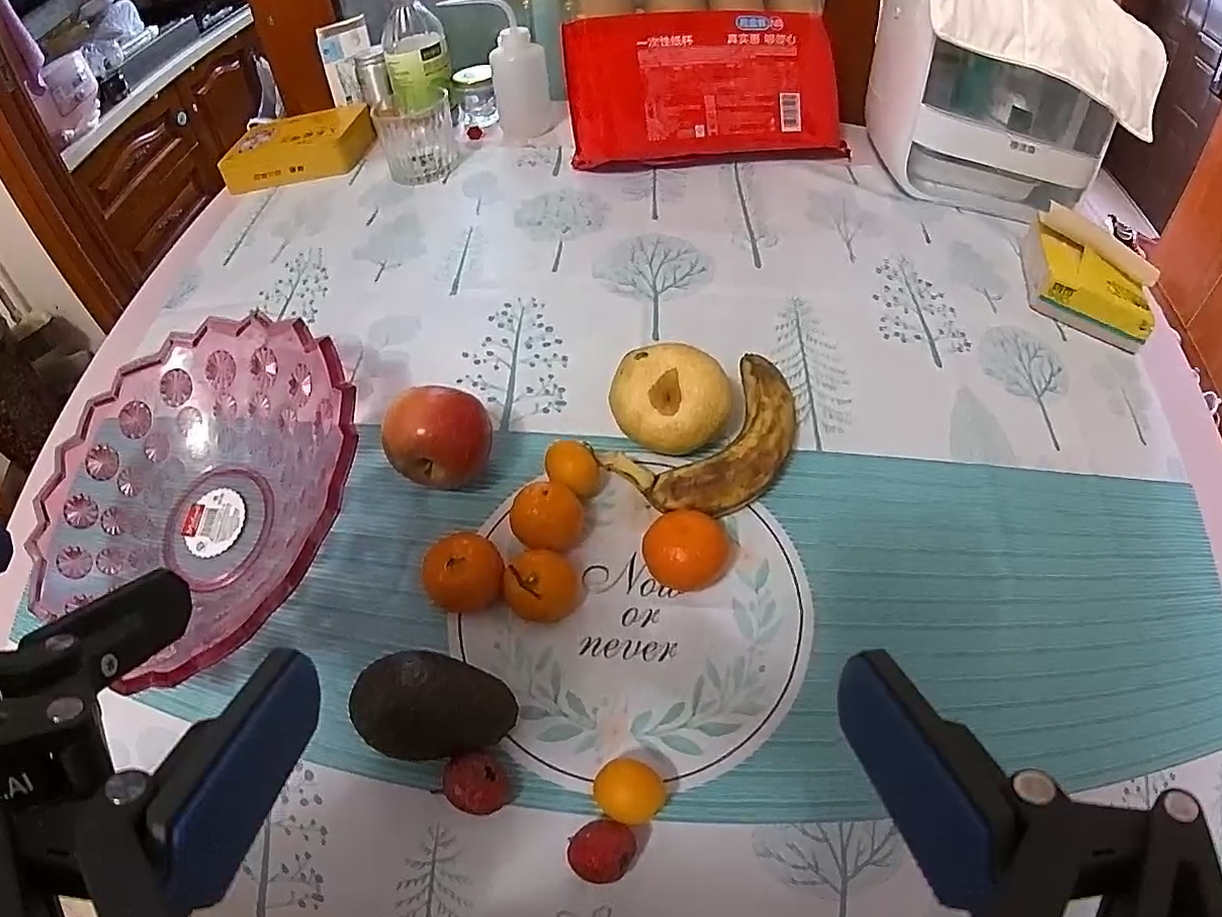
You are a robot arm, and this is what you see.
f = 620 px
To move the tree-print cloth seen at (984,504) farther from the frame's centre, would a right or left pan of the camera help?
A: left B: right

A: left

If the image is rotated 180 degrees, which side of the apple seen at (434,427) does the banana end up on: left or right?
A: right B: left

B: left

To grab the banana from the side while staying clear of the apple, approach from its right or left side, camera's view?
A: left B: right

B: right

